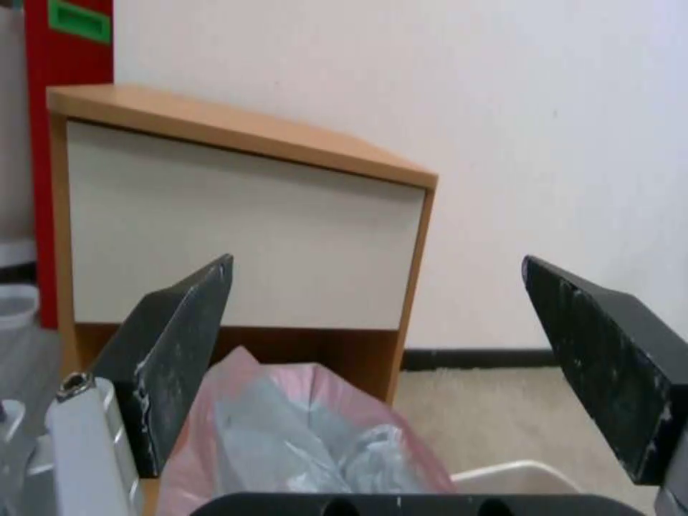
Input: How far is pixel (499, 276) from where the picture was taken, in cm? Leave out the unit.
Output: 99.1
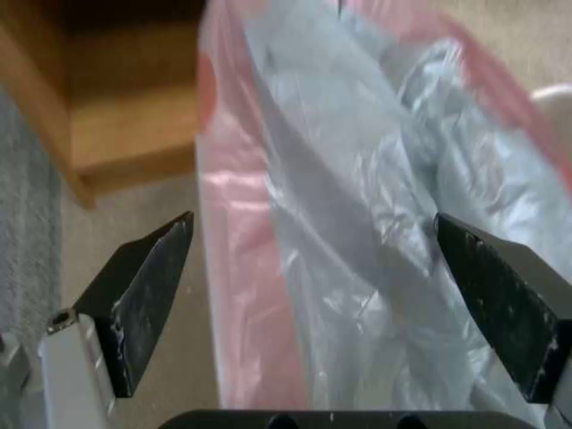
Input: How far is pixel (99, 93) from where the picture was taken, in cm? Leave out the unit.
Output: 39.4
